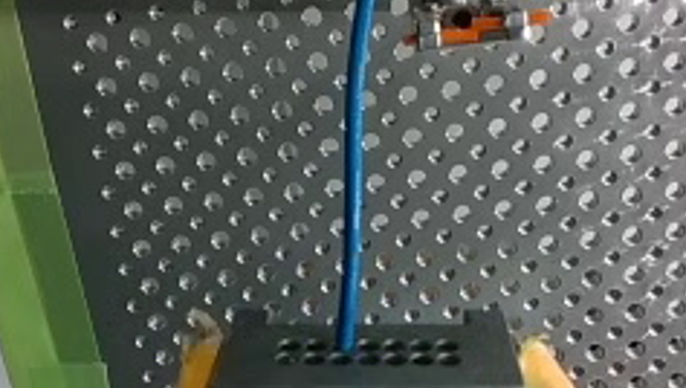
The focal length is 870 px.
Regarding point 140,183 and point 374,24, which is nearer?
point 374,24

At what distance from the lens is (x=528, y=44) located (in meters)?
0.40

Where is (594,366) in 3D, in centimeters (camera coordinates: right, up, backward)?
(12.9, -8.8, -43.9)

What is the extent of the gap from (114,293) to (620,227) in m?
0.25

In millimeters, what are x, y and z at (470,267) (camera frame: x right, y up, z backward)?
(63, -37, -428)

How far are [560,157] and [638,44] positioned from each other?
0.198 feet

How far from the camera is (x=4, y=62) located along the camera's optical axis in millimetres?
415

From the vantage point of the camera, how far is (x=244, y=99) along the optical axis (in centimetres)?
41.4

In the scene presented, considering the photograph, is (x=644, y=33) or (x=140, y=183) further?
(x=140, y=183)

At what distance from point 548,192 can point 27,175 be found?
25.2 centimetres

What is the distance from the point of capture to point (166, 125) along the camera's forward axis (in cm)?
42.0

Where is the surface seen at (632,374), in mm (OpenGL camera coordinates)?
(148, -92, -439)

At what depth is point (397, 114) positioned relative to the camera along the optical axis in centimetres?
41.1

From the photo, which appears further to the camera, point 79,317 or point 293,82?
point 79,317

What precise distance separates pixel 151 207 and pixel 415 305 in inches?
5.49

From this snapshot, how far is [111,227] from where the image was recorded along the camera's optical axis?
433 mm

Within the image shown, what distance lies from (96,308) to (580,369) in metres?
0.25

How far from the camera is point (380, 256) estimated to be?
0.43 metres

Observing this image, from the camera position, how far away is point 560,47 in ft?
1.32

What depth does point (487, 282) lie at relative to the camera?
1.412 feet
